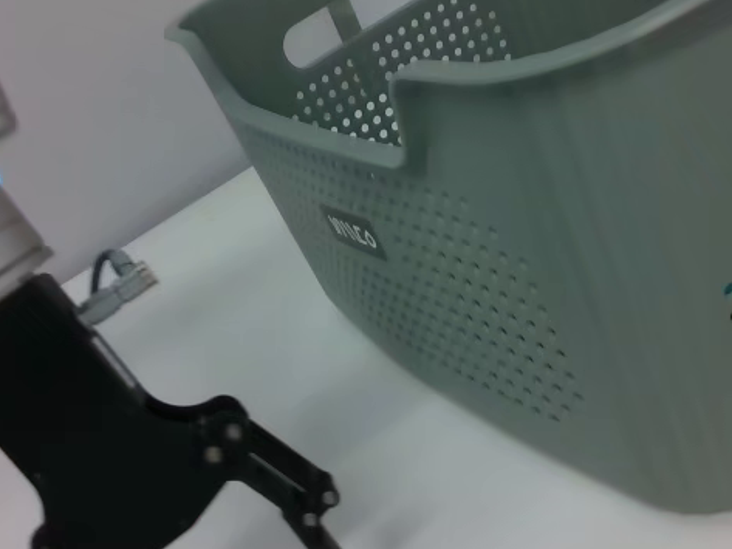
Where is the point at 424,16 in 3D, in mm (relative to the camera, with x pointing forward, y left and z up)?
(597, -37, 164)

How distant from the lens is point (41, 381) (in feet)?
0.981

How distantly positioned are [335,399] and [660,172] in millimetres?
283

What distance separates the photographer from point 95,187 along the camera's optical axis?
835mm

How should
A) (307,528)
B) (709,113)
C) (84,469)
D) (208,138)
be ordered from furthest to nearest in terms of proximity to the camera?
(208,138), (307,528), (84,469), (709,113)

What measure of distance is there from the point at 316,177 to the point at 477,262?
11.2cm

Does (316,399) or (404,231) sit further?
(316,399)

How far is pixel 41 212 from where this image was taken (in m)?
0.819

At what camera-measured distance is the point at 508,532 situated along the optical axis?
38.2 cm

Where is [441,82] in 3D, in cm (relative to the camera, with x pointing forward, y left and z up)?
(26.5, -2.1, 5.4)

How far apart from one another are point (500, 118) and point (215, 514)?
289mm

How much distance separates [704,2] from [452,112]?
0.074 metres

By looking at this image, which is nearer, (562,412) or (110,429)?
(110,429)

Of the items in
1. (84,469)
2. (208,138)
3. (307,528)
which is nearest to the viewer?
(84,469)

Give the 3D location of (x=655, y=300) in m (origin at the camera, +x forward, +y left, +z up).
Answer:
(0.285, -0.088, -0.008)

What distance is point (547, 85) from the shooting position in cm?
24.5

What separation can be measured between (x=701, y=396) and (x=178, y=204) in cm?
64.4

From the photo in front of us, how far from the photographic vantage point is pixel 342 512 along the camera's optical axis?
0.434 metres

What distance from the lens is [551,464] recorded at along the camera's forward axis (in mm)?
402

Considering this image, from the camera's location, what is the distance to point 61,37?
2.570ft

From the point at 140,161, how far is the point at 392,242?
51.5 cm

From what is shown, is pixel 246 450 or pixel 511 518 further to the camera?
pixel 511 518

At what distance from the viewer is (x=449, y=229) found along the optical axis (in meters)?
0.334
